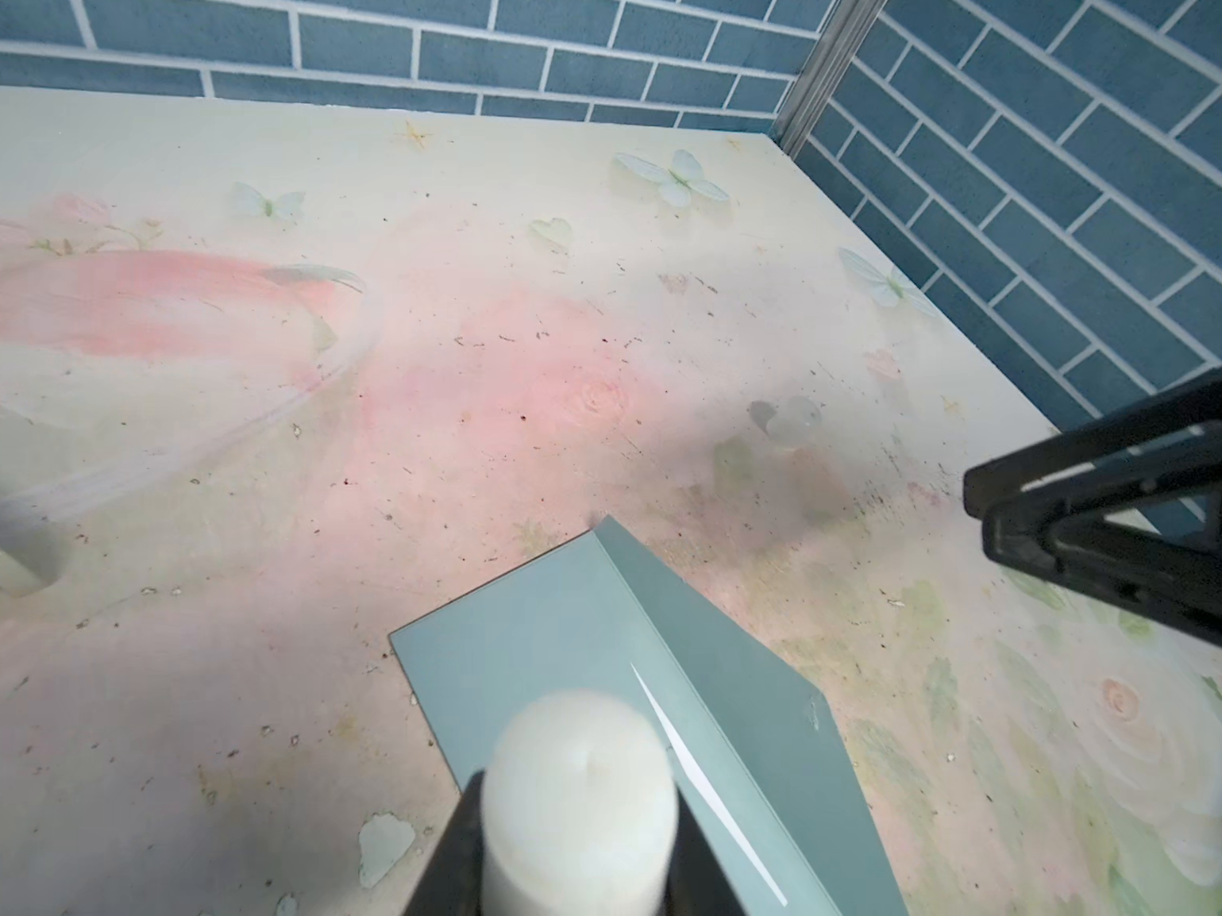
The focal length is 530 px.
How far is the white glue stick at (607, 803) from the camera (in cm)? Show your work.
Physical size ≈ 2.7 cm
Edge pixels: (481, 803), (677, 803)
Size in pixels = 677 - 481 = 196 px
Distance = focal length × physical size / size in pixels = 530 × 2.7 / 196 = 7.3 cm
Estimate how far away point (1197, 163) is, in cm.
42.7
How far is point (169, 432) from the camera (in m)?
0.244
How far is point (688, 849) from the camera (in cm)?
7.2
